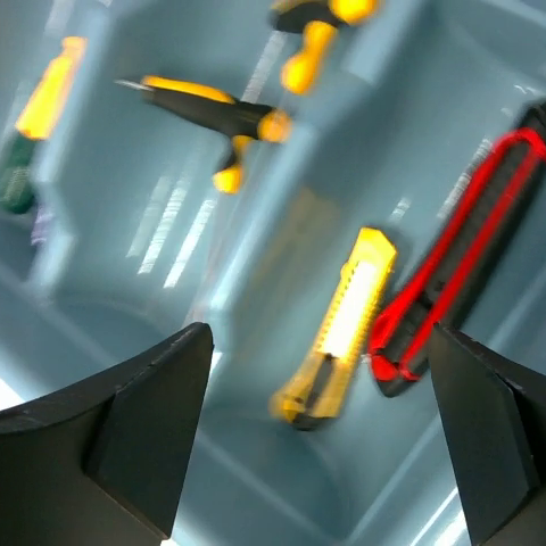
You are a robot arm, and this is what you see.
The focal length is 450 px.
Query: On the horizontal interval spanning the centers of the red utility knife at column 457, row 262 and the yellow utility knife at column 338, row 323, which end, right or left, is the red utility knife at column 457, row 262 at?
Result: right
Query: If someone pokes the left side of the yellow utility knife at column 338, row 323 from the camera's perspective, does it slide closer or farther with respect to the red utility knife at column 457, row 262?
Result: closer
